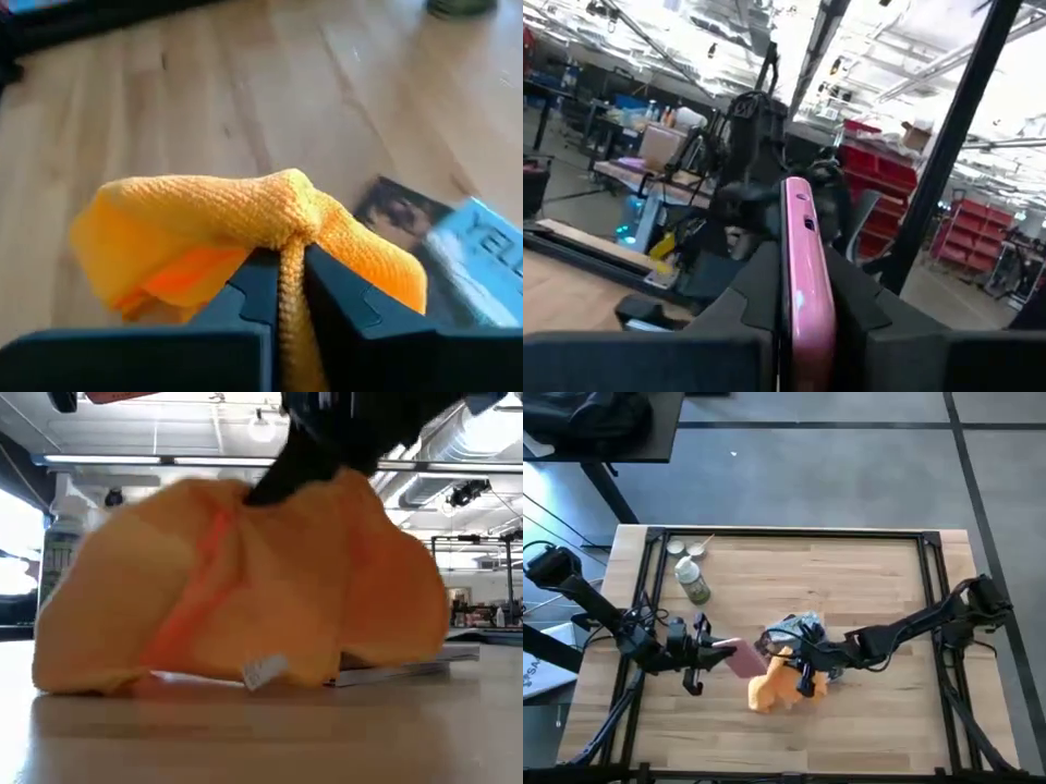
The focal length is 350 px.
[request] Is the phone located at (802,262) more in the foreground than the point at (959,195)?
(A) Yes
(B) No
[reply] (A)
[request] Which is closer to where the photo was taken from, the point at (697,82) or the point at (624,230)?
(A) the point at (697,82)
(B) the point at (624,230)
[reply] (B)
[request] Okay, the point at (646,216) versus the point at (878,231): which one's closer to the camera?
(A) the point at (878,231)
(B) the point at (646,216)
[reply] (B)
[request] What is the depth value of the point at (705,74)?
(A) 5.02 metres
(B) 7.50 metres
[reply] (A)
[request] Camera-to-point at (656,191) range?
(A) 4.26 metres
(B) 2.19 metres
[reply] (B)
